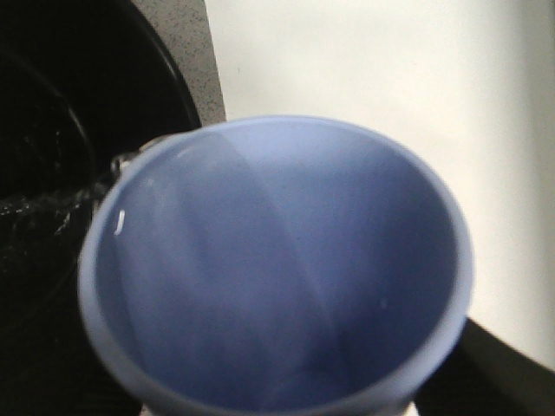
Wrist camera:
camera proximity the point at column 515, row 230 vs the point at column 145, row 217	the point at column 145, row 217
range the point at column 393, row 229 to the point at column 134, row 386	78 millimetres
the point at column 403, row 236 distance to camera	114 millimetres
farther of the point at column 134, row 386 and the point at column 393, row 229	the point at column 393, row 229
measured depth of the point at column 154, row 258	113 millimetres
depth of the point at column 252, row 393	139 millimetres
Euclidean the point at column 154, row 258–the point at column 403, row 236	67 millimetres
